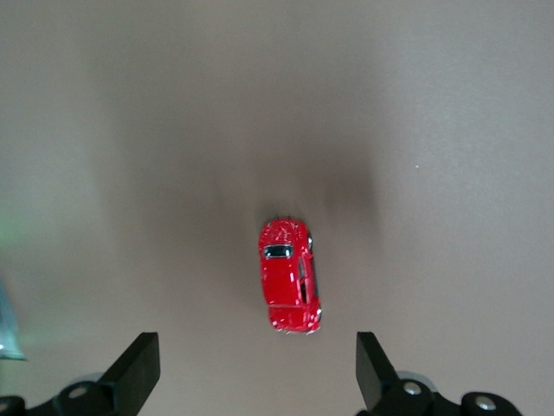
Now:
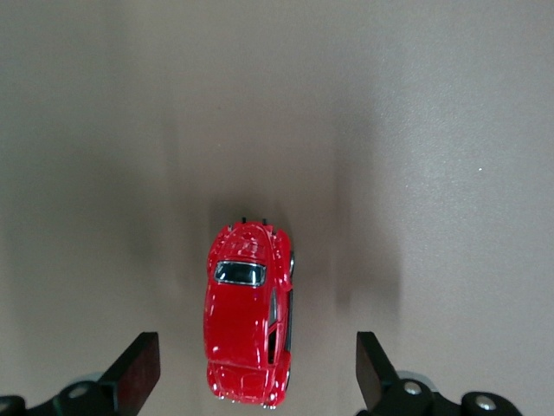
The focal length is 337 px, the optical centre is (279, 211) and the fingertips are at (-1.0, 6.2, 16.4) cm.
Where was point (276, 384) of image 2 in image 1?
[311, 317]
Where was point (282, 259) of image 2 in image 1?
[303, 239]
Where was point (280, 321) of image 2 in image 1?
[307, 277]
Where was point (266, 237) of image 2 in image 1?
[291, 227]
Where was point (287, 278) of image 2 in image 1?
[308, 250]
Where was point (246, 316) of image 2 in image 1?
[285, 277]
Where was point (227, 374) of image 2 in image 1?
[280, 313]
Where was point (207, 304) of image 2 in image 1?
[261, 274]
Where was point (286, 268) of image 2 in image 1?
[306, 244]
